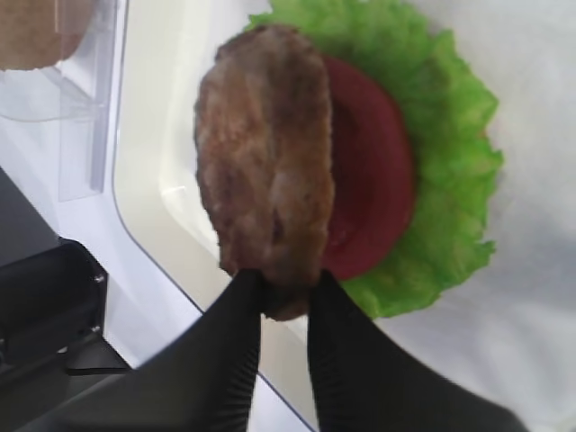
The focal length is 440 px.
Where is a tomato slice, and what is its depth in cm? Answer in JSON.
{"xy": [369, 180], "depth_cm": 13.2}
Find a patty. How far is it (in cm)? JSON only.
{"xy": [266, 153], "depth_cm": 10.6}
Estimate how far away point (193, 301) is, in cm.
23.1
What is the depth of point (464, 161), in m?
0.125
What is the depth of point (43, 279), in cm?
38.7
